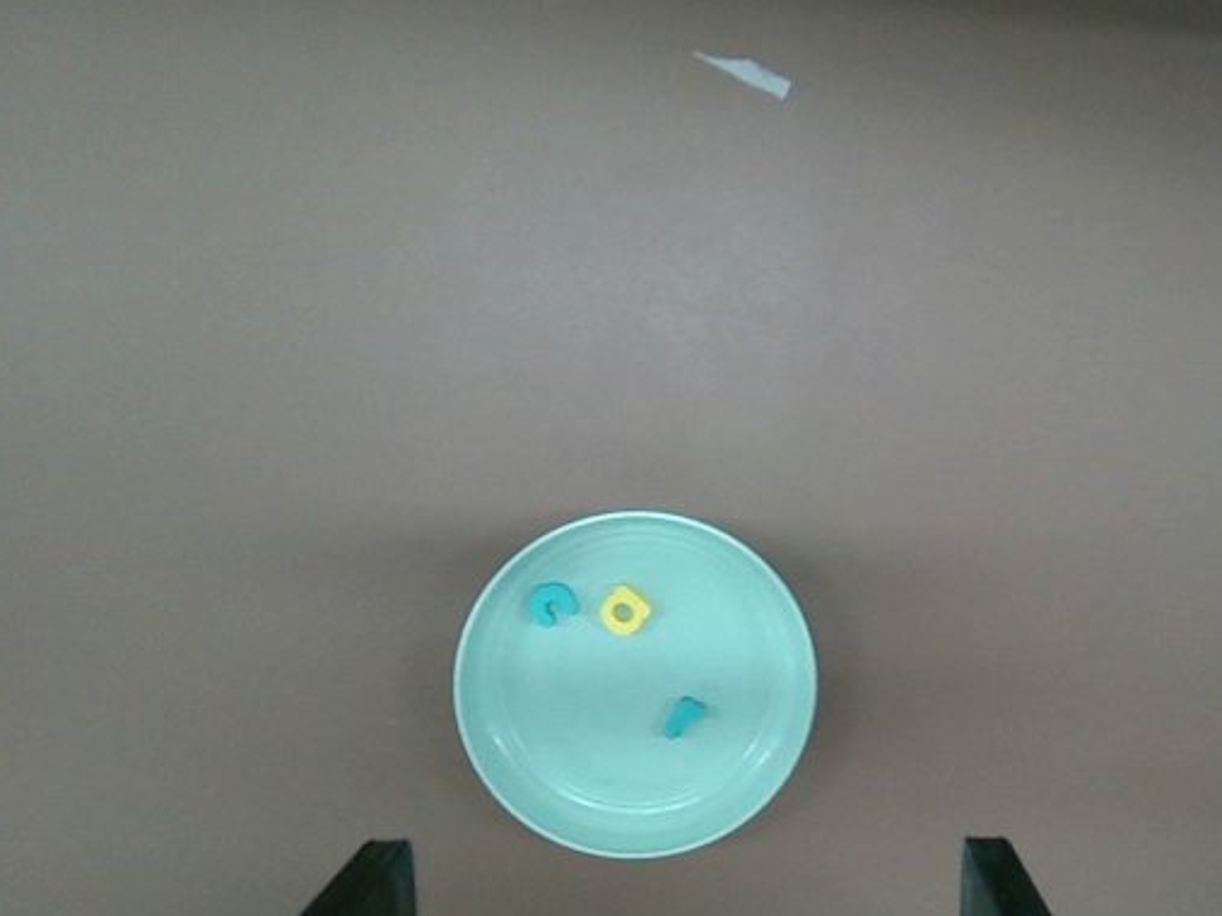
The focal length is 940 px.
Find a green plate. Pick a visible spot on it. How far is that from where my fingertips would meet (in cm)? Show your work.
Where the fingertips would meet: at (691, 860), depth ~ 16.4 cm
Green plate: at (562, 702), depth ~ 53.3 cm
Forward = object depth - fingertip depth = 53.3 - 16.4 = 36.9 cm
Right of the fingertips ~ -9.6 cm
Down from the fingertips ~ 4.9 cm
Straight-line distance = sqrt(forward**2 + right**2 + down**2) = sqrt(36.9**2 + (-9.6)**2 + 4.9**2) = 38.4 cm
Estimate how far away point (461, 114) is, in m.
0.497
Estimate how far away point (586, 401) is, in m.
0.520
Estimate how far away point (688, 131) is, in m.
0.508
